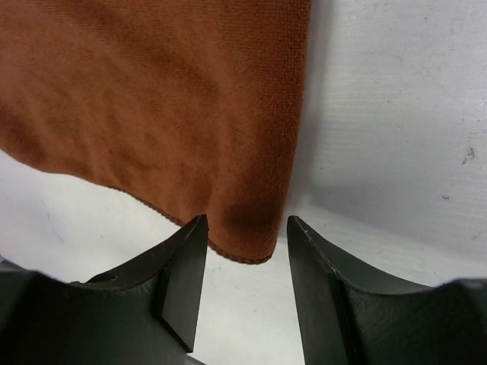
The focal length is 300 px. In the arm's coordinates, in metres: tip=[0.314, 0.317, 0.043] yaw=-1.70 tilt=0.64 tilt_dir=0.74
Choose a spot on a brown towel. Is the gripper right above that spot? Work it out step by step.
Brown towel: at (164, 102)
Where the gripper would land: (257, 213)
Offset right in the image ~ -0.058 m
Offset up in the image ~ 0.051 m
Image right, in the arm's axes = (cos(yaw), sin(yaw)) = (cos(-1.70), sin(-1.70)) = (-0.129, -0.992)
Image up, in the arm's axes = (-sin(yaw), cos(yaw)) = (0.992, -0.129)
Move = offset right * image right + offset up * image up = -0.058 * (-0.129, -0.992) + 0.051 * (0.992, -0.129) = (0.058, 0.051) m
Target = tip + move = (0.314, 0.317) + (0.058, 0.051) = (0.372, 0.368) m
Length of the move = sqrt(0.058**2 + 0.051**2) = 0.077 m
Lined up (within 0.02 m)? 0.077 >= 0.02, so no
